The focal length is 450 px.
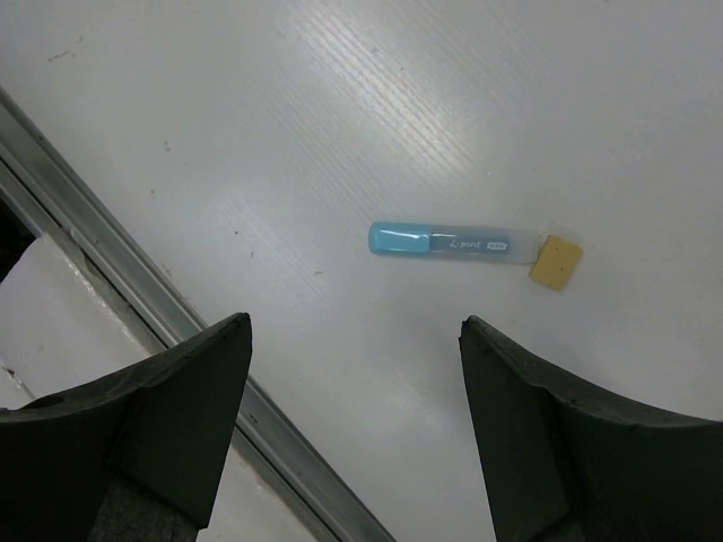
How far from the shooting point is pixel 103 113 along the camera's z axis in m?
0.373

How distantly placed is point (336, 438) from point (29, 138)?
38.1 centimetres

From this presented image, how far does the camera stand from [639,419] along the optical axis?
0.065 m

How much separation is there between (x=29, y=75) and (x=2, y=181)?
10.0 centimetres

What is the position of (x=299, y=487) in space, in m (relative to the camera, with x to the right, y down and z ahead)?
(-0.063, 0.195, 0.391)

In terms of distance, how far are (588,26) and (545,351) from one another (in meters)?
0.218

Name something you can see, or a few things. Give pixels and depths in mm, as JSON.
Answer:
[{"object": "table", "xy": [339, 102], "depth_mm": 325}, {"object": "light-blue marker", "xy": [453, 239], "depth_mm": 309}, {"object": "tan block", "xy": [556, 263], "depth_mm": 296}]

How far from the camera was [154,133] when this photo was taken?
0.365 metres

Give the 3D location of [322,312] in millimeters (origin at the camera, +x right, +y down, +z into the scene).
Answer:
(-39, 35, 354)

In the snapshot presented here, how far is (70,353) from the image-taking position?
0.416m

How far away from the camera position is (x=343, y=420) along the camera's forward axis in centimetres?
36.4

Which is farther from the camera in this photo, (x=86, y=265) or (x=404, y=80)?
(x=86, y=265)

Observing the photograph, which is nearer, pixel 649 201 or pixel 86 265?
pixel 649 201

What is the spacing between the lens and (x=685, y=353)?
29.7cm

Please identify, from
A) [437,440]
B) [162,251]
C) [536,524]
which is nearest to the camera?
[536,524]

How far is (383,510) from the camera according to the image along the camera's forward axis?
1.209 feet

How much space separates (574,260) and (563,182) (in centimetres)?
5.3

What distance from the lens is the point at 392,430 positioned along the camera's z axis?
1.166 ft
